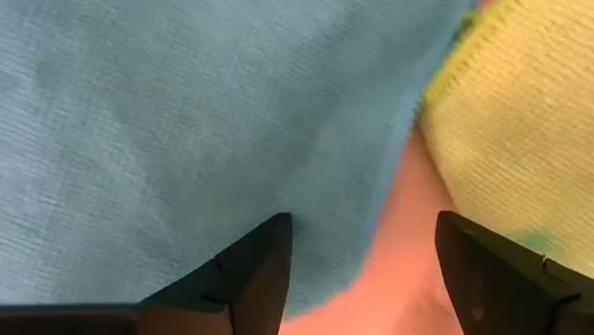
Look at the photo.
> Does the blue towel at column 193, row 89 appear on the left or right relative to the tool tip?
left
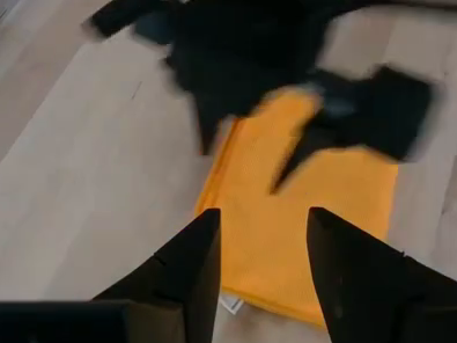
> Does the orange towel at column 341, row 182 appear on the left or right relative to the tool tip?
right
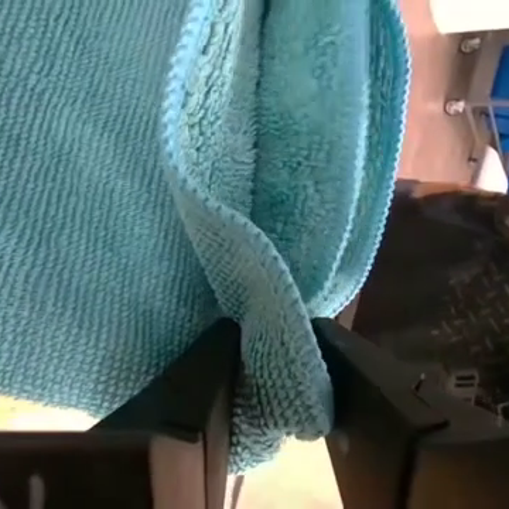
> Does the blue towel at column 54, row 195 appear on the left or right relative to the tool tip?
left
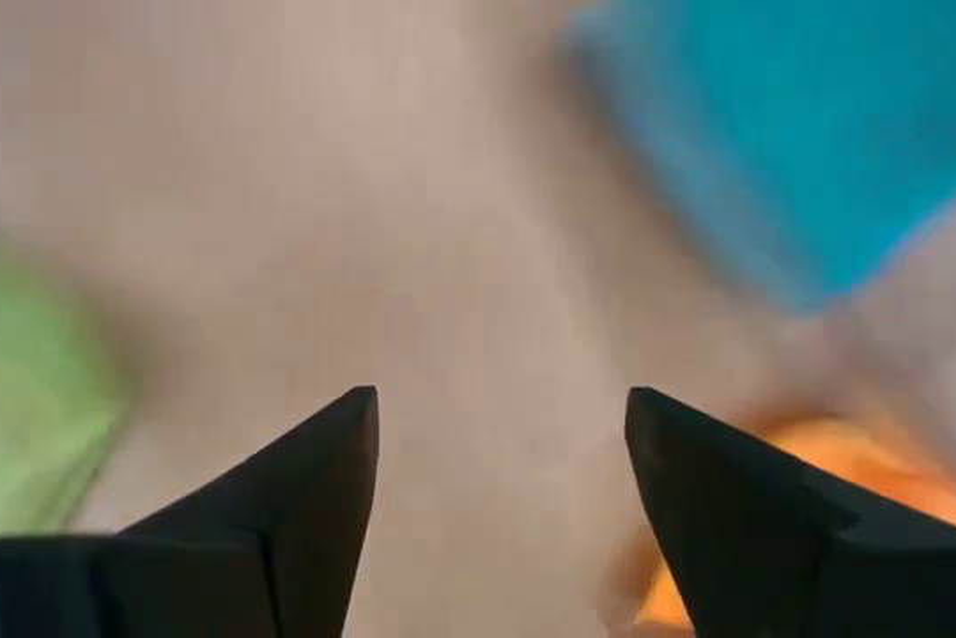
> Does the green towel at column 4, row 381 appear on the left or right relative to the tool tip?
left
